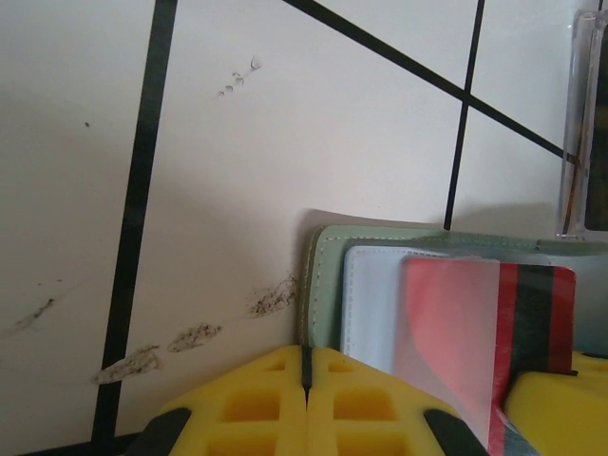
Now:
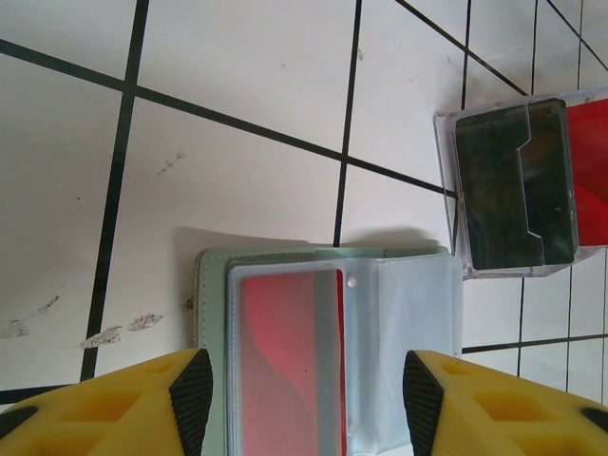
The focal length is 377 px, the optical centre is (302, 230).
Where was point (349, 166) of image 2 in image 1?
[470, 110]
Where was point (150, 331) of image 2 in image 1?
[204, 349]
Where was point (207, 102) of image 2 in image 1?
out of view
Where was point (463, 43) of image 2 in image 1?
out of view
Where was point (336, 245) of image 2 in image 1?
[448, 226]
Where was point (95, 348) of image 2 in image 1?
[117, 382]
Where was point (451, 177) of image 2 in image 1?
[573, 136]
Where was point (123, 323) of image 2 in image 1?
[161, 341]
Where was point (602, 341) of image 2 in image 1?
out of view
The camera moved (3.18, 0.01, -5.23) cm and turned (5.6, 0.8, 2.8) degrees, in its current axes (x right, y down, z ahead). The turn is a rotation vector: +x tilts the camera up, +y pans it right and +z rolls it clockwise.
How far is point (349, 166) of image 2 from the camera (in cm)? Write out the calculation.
Same point in image 1: (470, 110)
Lens distortion: small
Corrected for the turn = (470, 110) rotated by (-5.6, -0.8, -2.8) degrees = (454, 142)
Parallax in x = 454 - 349 = 105 px
Pixels from centre = 454 - 302 = 152 px
Depth = (focal length × move right - pixels from centre × move ahead) / parallax = (377 × 3.18 - 152 × (-5.23)) / 105 = (1198.86 - (-794.96)) / 105 = 1993.82 / 105 = 19.0 cm
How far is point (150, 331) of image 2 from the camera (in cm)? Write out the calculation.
Same point in image 1: (204, 349)
Lens distortion: small
Corrected for the turn = (204, 349) rotated by (-5.6, -0.8, -2.8) degrees = (202, 397)
Parallax in y = 397 - 331 = 66 px
Pixels from centre = 397 - 230 = 167 px
Depth = (focal length × move down - pixels from centre × move ahead) / parallax = (377 × 0.01 - 167 × (-5.23)) / 66 = (3.77 - (-873.41)) / 66 = 877.18 / 66 = 13.3 cm
